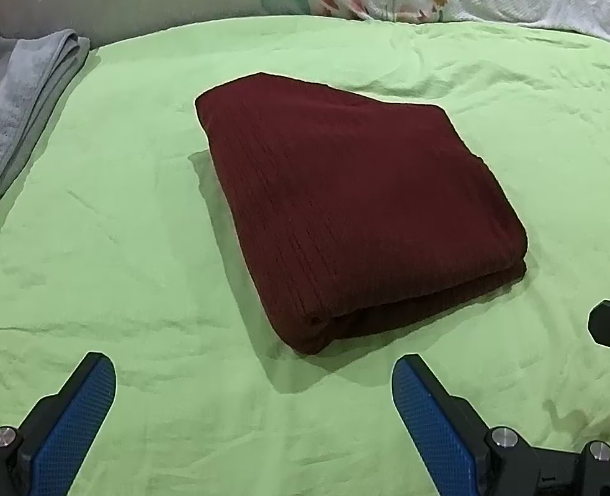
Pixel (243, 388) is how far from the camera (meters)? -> 0.239 m
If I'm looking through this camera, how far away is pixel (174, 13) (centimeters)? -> 52.5 cm
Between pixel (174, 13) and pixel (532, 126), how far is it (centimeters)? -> 57.2 cm
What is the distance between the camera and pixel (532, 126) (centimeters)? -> 43.4 cm
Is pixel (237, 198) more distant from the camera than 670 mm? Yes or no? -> no
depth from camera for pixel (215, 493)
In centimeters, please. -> 19.4 cm
